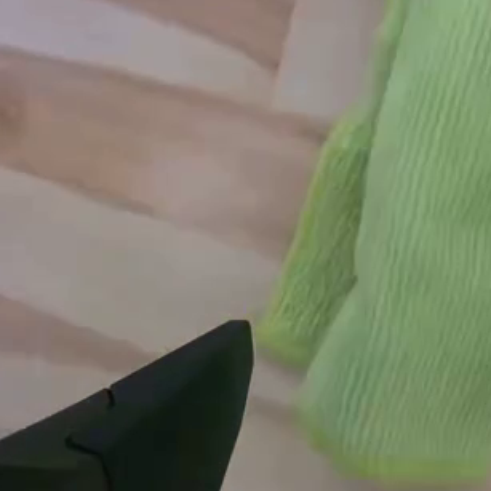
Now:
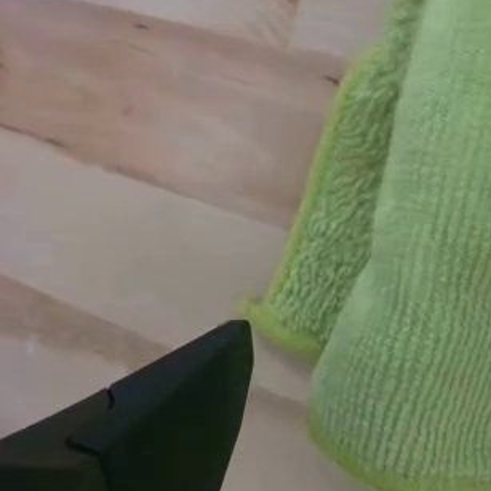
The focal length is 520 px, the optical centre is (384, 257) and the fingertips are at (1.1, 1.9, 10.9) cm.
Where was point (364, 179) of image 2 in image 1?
[345, 217]
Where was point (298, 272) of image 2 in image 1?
[292, 293]
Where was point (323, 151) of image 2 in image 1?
[313, 195]
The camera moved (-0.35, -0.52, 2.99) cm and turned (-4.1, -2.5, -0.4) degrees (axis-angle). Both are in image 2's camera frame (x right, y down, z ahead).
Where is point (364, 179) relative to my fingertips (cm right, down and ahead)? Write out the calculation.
In image 1: (345, 217)
Lens distortion: small
Without the rotation = (345, 217) rotated by (4.1, 2.5, 0.4) degrees = (368, 179)
Shift in x = 368 - 364 = 4 px, too small to triangulate
Depth ≈ 12.6 cm
Right of the camera = (x - centre x) · depth / focal length = (364 - 384) · 12.6 / 520 = -0.5 cm
Down from the camera = (y - centre y) · depth / focal length = (179 - 257) · 12.6 / 520 = -1.9 cm
From the fingertips = (right, down, depth) - fingertips = (-0.5, -1.9, 12.6) - (1.1, 1.9, 10.9) = (-1.6, -3.8, 1.7) cm
Between the fingers? no
